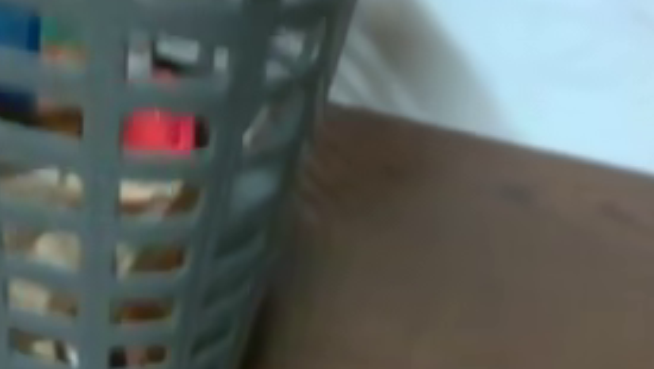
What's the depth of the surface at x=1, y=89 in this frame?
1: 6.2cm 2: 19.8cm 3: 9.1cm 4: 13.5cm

2

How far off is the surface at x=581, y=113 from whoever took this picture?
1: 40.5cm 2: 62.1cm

2

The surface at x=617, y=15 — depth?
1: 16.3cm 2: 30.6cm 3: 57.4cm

3

